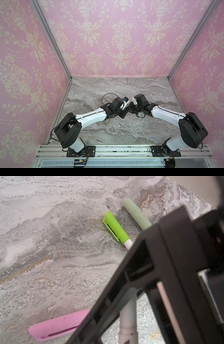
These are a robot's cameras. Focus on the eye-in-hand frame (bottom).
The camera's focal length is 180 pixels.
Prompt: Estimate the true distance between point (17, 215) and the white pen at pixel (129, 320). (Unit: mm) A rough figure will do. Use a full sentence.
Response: The estimated distance from the white pen at pixel (129, 320) to point (17, 215) is 192 mm.

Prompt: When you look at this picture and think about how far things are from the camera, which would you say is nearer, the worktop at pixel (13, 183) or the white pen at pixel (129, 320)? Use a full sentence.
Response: Between the worktop at pixel (13, 183) and the white pen at pixel (129, 320), the lens is nearest to the white pen.

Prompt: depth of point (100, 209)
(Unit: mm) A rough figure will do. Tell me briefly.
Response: The camera is separated from point (100, 209) by 251 mm.

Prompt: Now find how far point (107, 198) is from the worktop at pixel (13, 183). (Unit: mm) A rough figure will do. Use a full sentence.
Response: Between the worktop at pixel (13, 183) and point (107, 198), the distance is 111 mm.

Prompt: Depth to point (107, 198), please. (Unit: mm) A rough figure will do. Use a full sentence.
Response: The estimated depth of point (107, 198) from the camera is 260 mm.

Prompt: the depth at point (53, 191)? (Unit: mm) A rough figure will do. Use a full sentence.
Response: Seen from the camera, point (53, 191) lies at a depth of 245 mm.

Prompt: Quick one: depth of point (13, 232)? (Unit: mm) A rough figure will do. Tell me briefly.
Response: From the lens, point (13, 232) is about 214 mm away.

